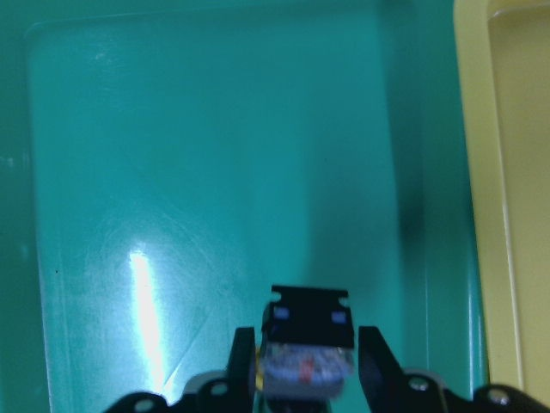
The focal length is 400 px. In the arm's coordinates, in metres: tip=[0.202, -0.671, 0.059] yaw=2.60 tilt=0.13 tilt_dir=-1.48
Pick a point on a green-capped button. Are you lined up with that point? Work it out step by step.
Green-capped button: at (305, 353)
Spot straight below the gripper: (307, 353)
Gap right in the picture ~ -0.001 m
Gap up in the picture ~ 0.009 m
Picture right, in the arm's axes = (cos(yaw), sin(yaw)) = (cos(2.60), sin(2.60)) = (-0.857, 0.516)
Picture up, in the arm's axes = (-sin(yaw), cos(yaw)) = (-0.516, -0.857)
Move = gap right * picture right + gap up * picture up = -0.001 * (-0.857, 0.516) + 0.009 * (-0.516, -0.857) = (-0.004, -0.008) m
New position = tip + move = (0.202, -0.671) + (-0.004, -0.008) = (0.198, -0.679) m
Distance to move = sqrt((-0.004)**2 + (-0.008)**2) = 0.009 m
Lined up (within 0.02 m)? 0.009 < 0.02, so yes
